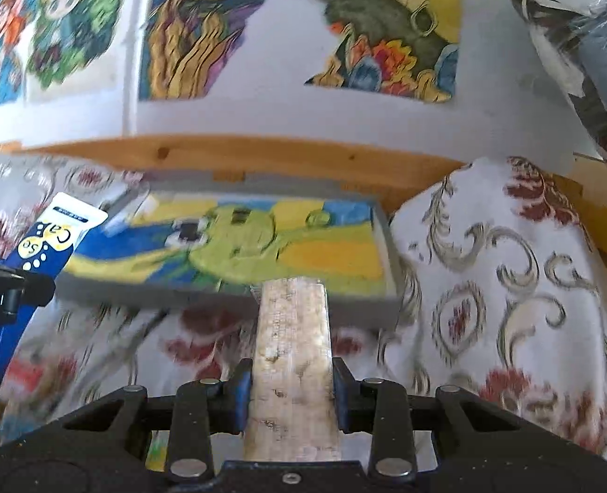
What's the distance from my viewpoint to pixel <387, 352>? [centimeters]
26.8
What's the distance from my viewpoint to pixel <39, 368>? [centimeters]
21.6
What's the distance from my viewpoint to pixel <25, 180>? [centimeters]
37.2
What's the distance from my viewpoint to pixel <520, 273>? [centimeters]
24.9
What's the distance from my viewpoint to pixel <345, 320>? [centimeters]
29.0
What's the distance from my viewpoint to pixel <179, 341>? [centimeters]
27.8
